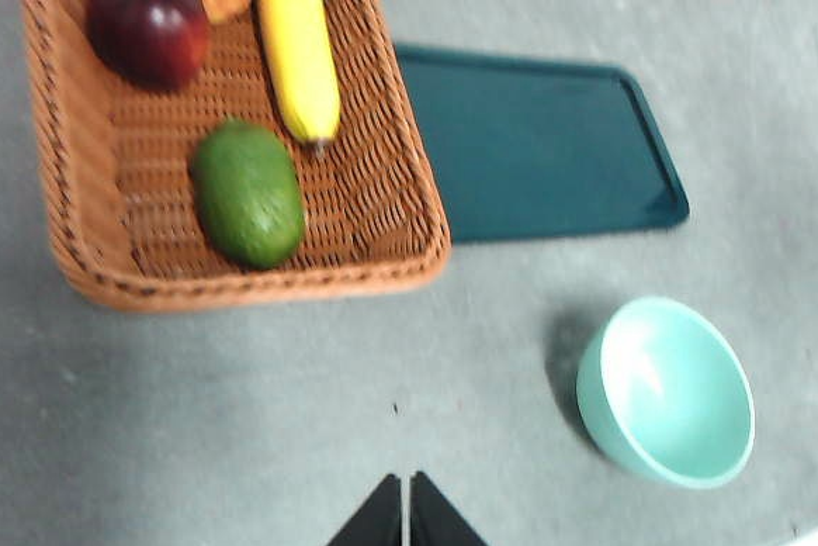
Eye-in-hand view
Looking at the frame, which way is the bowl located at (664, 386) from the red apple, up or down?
down
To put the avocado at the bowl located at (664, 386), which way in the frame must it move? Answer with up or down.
down
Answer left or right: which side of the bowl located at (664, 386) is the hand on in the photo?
left
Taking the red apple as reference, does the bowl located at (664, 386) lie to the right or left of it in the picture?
right
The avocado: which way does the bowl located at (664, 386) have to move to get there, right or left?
left
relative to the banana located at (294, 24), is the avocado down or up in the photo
down
